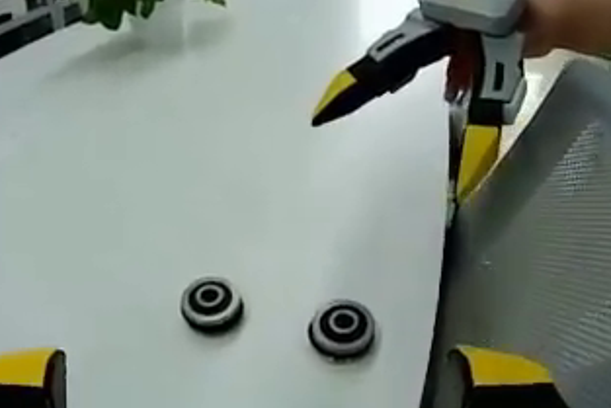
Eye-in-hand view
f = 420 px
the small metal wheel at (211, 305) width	1.7 in
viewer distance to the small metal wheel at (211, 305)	10.6 in
